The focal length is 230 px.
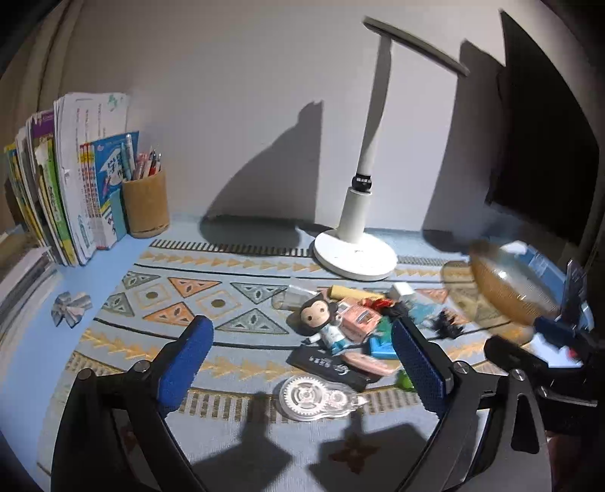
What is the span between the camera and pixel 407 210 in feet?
1.616

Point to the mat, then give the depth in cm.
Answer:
(159, 303), 26.4 cm

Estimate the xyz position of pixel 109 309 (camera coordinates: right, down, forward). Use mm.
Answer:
(-259, 77, 230)

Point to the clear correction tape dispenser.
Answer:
(318,397)

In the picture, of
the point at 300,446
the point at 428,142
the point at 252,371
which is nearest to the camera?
the point at 300,446

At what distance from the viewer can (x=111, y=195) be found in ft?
1.066

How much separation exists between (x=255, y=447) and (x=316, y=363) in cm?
10.4

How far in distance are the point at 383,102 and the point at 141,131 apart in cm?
47.5

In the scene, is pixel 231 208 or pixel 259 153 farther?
pixel 231 208

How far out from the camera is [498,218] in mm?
509

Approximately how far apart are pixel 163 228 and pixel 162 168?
129mm

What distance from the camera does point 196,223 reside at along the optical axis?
462 mm

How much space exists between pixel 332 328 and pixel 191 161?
405 mm

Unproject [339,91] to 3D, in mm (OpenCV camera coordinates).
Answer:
(76, -302, 358)

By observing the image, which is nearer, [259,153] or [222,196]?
[259,153]

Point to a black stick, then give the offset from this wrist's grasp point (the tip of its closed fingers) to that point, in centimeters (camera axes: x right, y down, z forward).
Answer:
[325, 367], offset (2.6, 8.1, 8.2)

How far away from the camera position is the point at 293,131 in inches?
15.64

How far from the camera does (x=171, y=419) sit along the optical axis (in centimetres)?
14.5

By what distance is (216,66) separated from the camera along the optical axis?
0.313 metres

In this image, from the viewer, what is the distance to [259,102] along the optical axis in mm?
363
